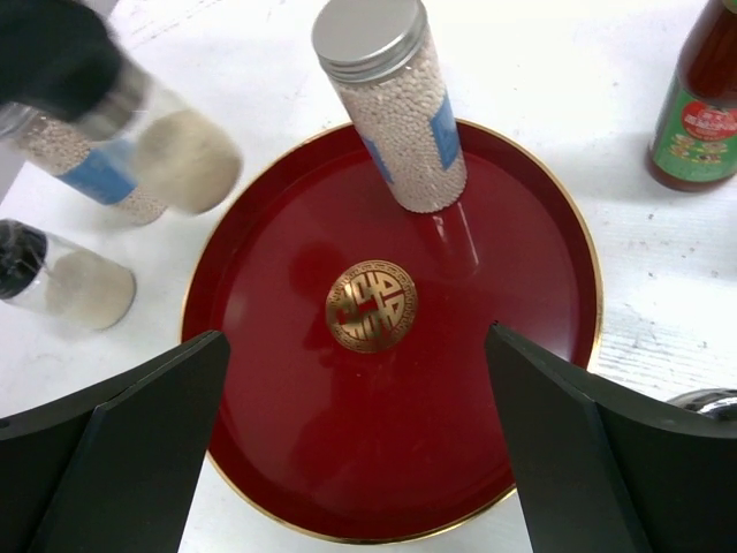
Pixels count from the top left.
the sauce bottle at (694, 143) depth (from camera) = 0.247 metres
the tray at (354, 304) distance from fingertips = 0.187 metres
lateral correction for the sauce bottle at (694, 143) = right
